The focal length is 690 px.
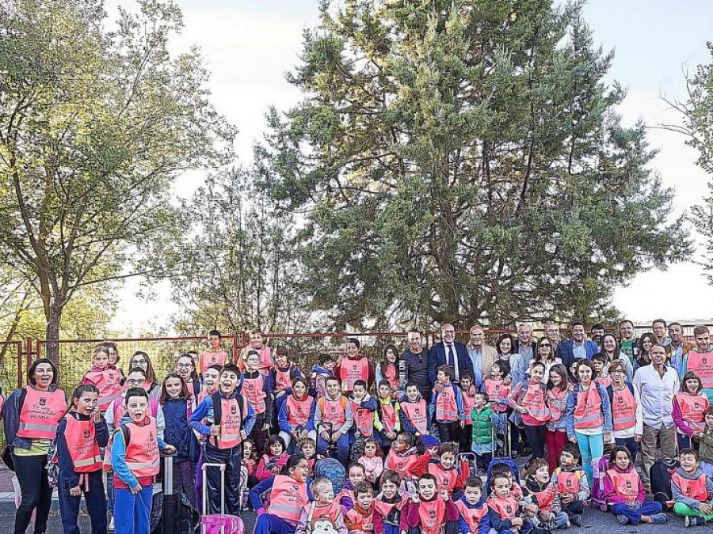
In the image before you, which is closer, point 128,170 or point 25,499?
point 25,499

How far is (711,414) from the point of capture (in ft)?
24.2

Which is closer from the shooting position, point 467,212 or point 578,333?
point 578,333

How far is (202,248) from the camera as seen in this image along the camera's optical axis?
1814 cm

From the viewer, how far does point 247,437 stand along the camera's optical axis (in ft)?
25.9

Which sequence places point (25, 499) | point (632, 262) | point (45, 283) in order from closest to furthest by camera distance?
point (25, 499) < point (632, 262) < point (45, 283)

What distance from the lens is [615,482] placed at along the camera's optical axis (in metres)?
7.23

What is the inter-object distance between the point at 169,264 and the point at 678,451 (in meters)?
13.5

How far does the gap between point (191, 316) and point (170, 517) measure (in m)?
12.5

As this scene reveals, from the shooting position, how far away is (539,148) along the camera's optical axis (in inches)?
619

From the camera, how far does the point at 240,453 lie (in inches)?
278

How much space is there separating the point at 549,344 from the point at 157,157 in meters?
13.0

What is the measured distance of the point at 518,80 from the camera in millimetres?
14913

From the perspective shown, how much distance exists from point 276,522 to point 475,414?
3299mm

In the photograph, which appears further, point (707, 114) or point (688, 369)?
point (707, 114)

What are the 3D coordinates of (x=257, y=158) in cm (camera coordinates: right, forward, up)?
(-248, 1733, 273)

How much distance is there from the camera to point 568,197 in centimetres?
1536

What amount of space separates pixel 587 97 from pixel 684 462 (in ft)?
35.7

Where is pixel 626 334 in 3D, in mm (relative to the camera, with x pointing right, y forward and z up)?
(3702, 9379, -924)

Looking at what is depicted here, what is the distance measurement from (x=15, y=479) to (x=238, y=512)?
7.24 feet

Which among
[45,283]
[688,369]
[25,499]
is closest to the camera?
[25,499]

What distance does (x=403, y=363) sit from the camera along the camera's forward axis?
30.0ft

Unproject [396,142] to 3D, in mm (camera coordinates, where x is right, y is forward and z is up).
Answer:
(955, 16348, 2980)
